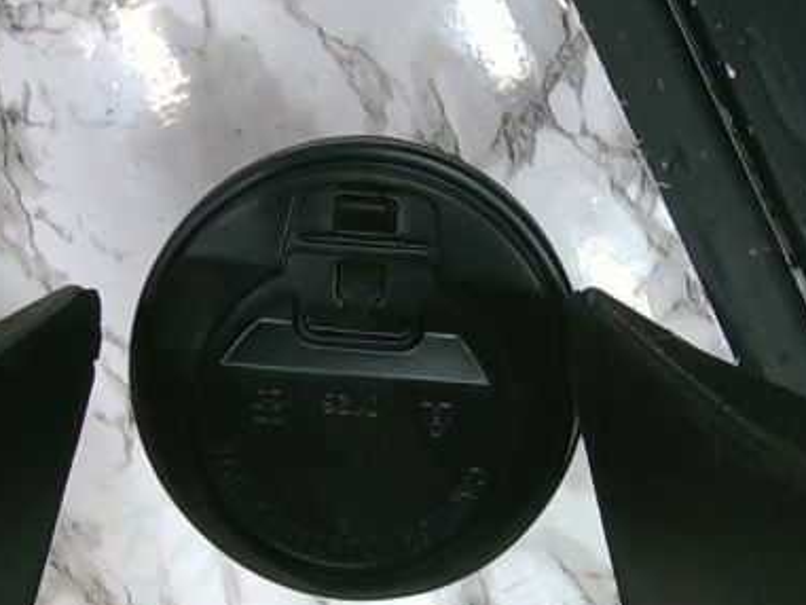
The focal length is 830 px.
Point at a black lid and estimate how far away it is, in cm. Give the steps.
Pixel: (347, 354)
Opposite edges: (340, 141), (362, 597)
Apparent size = √((362 - 340)² + (597 - 141)²) = 457 px
Physical size ≈ 8.6 cm
Depth = focal length × physical size / apparent size = 830 × 8.6 / 457 = 15.6 cm
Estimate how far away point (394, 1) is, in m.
0.278
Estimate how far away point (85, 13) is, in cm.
27.8
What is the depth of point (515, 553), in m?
0.271
